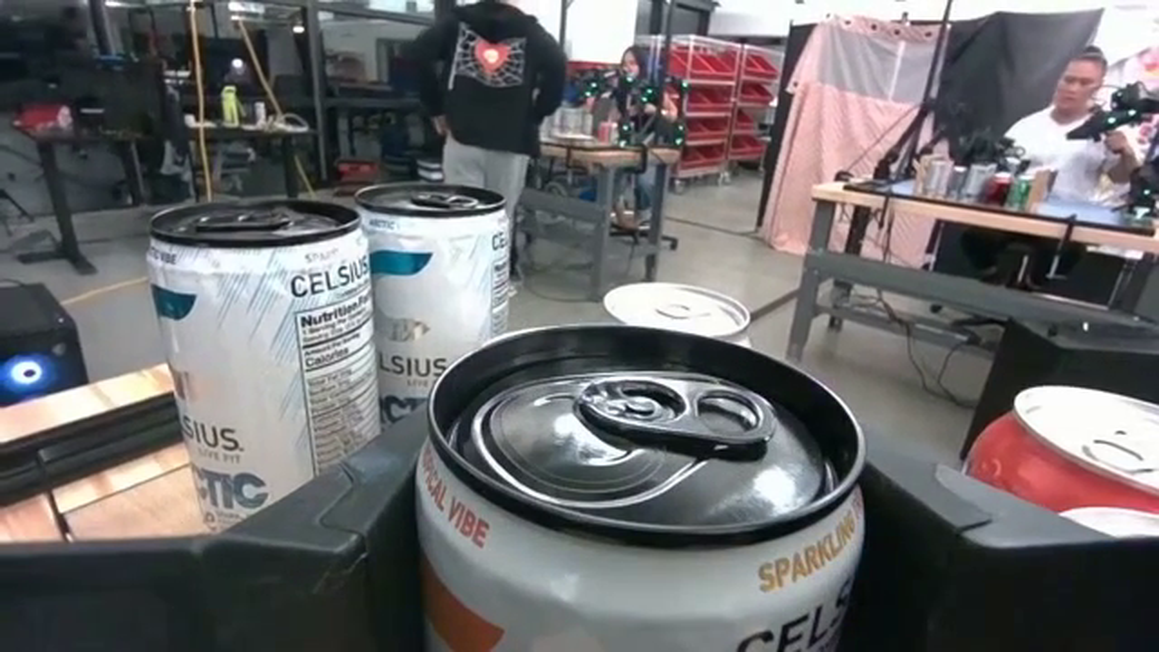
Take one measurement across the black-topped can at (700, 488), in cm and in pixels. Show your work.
Actual size ≈ 5.0 cm
Edges: (419, 488), (855, 488)
Size in pixels = 855 - 419 = 436 px
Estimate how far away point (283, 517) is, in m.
0.062
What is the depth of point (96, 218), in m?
3.528
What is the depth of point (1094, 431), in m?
0.150
